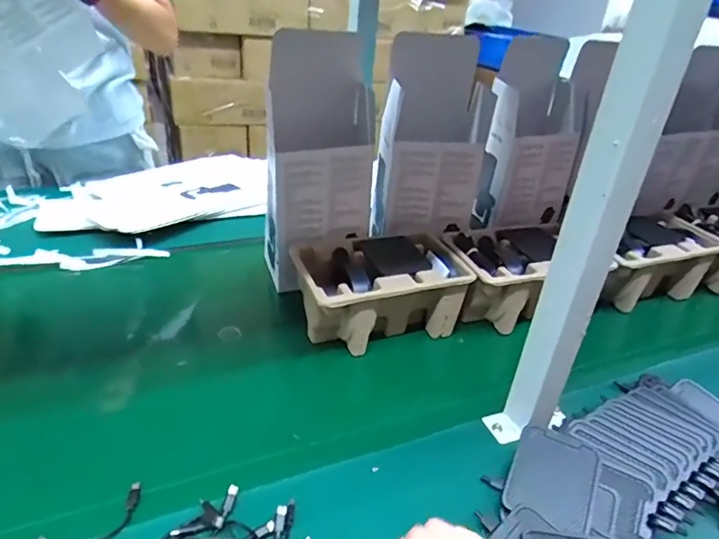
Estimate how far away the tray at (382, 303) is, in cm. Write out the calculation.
Edge pixels: (297, 276), (475, 277)
Physical size ≈ 25.5 cm
Size in pixels = √((475 - 297)² + (277 - 276)²) = 178 px
Focal length ≈ 500 px
Distance from the camera = focal length × physical size / size in pixels = 500 × 25.5 / 178 = 71.6 cm
